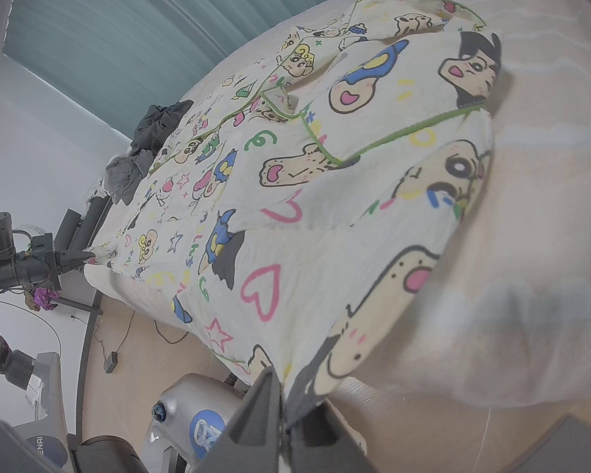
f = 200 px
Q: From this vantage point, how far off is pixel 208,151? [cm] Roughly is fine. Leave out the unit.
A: 22
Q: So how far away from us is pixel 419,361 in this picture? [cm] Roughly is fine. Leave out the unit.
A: 6
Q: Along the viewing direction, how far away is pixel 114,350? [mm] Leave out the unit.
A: 1064
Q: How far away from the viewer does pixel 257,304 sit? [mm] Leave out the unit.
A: 84
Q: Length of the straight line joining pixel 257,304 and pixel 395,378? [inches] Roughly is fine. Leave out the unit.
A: 3
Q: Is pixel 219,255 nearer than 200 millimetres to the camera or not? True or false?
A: true
